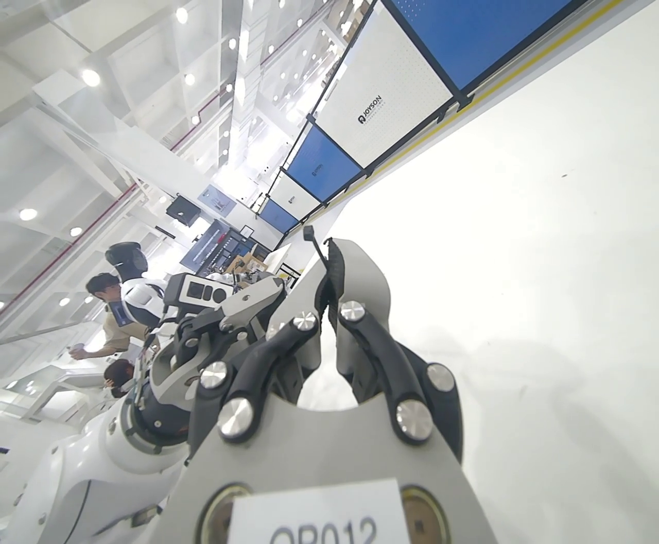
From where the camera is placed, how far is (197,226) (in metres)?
4.740

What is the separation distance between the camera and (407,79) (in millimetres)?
2004

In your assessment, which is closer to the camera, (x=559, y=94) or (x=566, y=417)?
(x=566, y=417)

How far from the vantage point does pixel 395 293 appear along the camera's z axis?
0.283 meters

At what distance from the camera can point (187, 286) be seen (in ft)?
0.808

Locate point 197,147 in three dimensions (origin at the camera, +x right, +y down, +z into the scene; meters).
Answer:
(-3.053, -2.501, 5.153)

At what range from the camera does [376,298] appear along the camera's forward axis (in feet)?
0.321

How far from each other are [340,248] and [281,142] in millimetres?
6267

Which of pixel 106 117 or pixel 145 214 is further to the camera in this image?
pixel 145 214

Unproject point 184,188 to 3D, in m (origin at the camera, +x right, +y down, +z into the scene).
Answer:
(-2.729, -1.288, 4.206)

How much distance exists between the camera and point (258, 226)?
5.043m

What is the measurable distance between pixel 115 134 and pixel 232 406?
17.368 ft

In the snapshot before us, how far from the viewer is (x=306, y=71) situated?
5.167 m

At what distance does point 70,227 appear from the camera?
422.8 centimetres

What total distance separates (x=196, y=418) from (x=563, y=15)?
2.412 metres

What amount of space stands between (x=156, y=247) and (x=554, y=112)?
20.870ft

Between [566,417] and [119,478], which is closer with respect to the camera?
[566,417]

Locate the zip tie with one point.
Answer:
(310,235)
